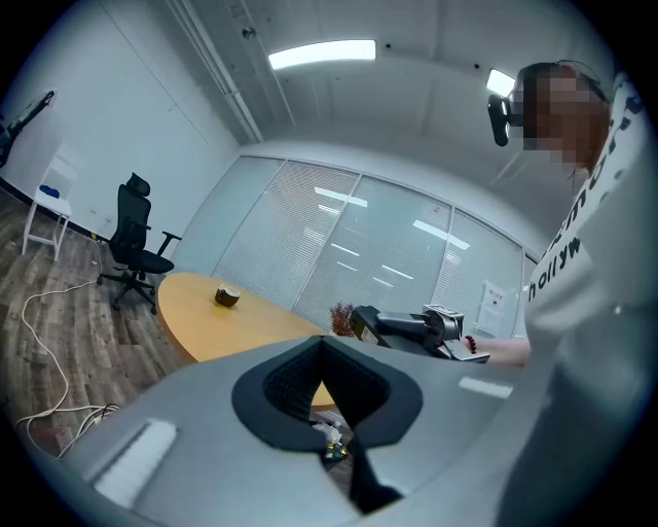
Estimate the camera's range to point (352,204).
1.57 m
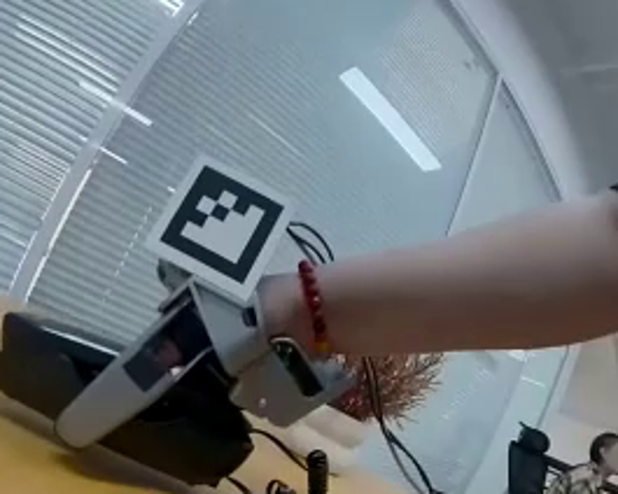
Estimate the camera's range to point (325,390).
0.21 m
